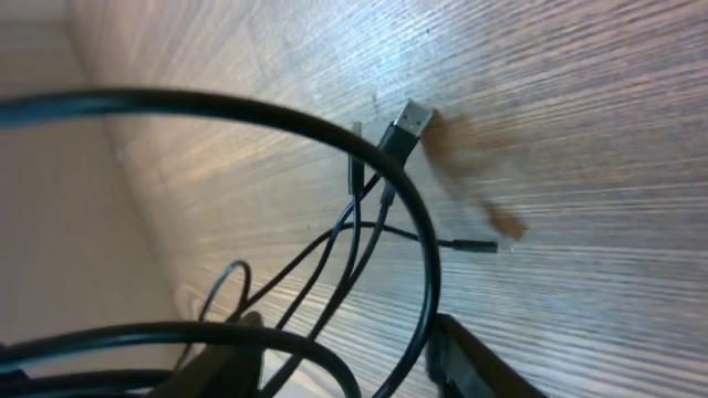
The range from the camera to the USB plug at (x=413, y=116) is 18.4 centimetres.
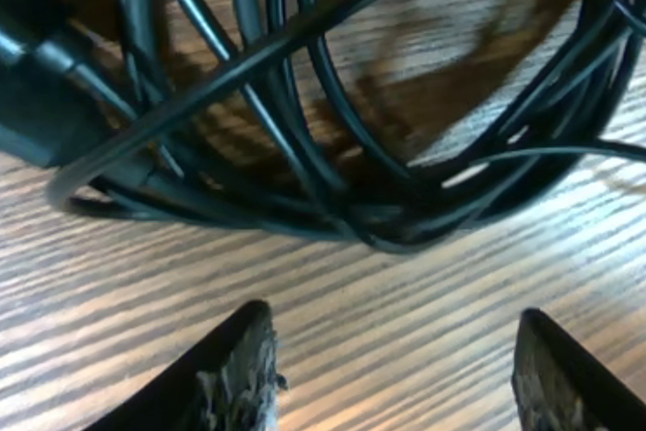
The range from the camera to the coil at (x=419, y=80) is 13.1 centimetres.
